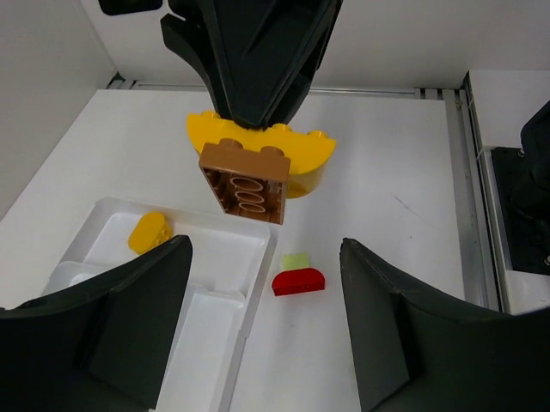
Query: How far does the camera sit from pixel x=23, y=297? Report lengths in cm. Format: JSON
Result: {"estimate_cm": 46.0}
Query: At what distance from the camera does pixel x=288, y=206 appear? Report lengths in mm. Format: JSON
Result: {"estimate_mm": 496}
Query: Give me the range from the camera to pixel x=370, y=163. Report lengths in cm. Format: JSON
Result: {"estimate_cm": 52.4}
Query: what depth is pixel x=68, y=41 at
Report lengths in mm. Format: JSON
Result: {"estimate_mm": 633}
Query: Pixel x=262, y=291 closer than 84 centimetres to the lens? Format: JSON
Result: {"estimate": true}
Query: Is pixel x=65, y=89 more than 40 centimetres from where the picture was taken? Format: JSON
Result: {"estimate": true}
